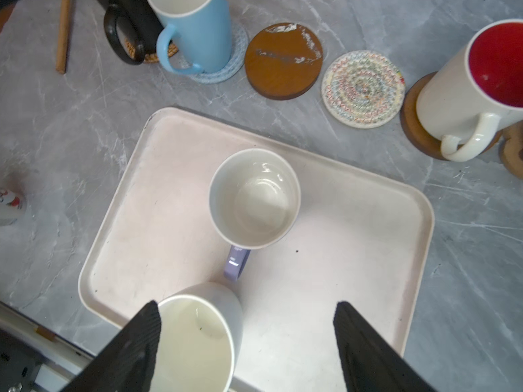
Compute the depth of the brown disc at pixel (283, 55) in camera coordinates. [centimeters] 31.7 centimeters
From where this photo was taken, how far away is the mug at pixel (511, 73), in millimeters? 232 millimeters
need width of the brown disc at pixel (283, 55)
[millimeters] 108 millimeters
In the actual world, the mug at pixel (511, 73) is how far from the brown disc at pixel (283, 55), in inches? 9.7 inches
